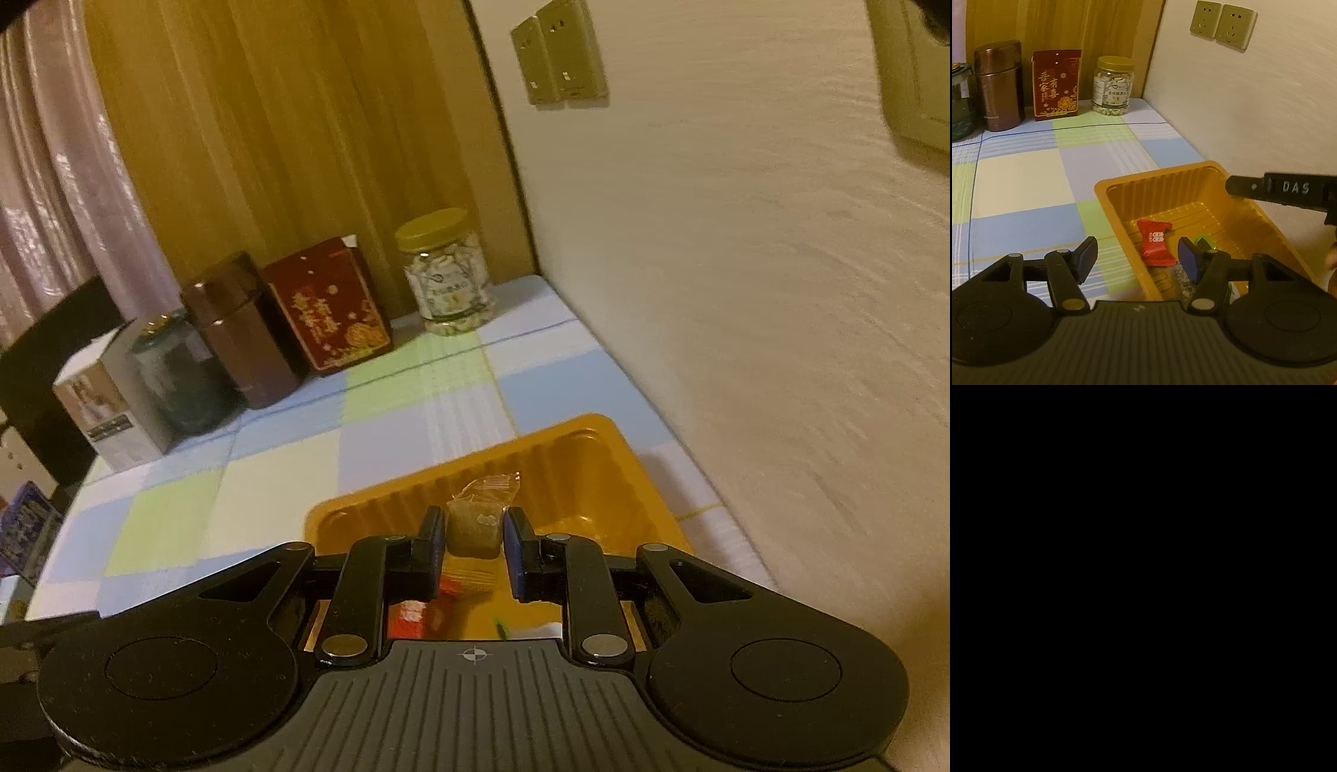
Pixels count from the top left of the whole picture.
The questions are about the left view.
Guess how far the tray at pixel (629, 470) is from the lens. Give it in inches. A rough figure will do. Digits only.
9
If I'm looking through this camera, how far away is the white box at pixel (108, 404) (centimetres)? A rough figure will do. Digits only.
47
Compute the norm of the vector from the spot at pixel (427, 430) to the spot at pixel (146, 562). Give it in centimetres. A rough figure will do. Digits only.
36
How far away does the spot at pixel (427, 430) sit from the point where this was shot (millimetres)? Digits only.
421
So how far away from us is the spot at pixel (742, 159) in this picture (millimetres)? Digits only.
146
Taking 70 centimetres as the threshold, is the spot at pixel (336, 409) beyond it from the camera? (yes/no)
no
